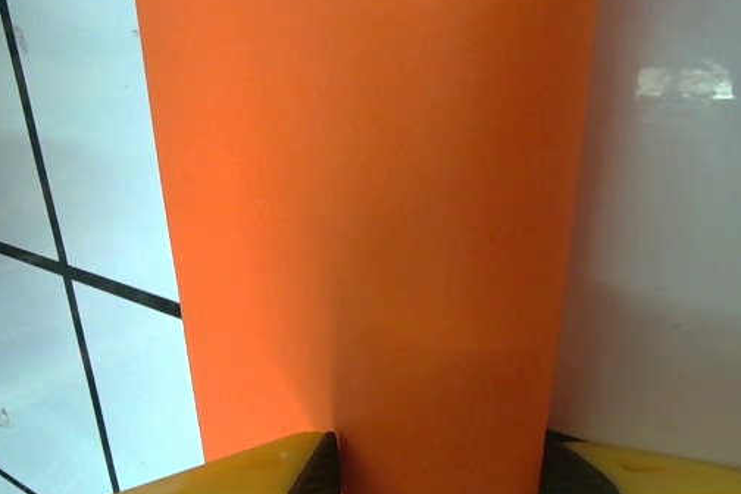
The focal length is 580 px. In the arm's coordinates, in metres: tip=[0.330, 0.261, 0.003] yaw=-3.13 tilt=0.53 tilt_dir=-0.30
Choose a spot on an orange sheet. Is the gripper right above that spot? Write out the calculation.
Orange sheet: at (369, 50)
Where the gripper would land: (454, 458)
Error right in the picture ≈ -0.004 m
Error up in the picture ≈ 0.062 m
Picture right, in the arm's axes = (cos(yaw), sin(yaw)) = (cos(-3.13), sin(-3.13)) = (-1.000, -0.012)
Picture up, in the arm's axes = (-sin(yaw), cos(yaw)) = (0.012, -1.000)
Move = error right * picture right + error up * picture up = -0.004 * (-1.000, -0.012) + 0.062 * (0.012, -1.000) = (0.005, -0.062) m
New position = tip + move = (0.330, 0.261) + (0.005, -0.062) = (0.335, 0.199) m
Distance to move = sqrt(0.005^2 + (-0.062)^2) = 0.062 m
Lined up (within 0.02 m)? 0.062 >= 0.02, so no
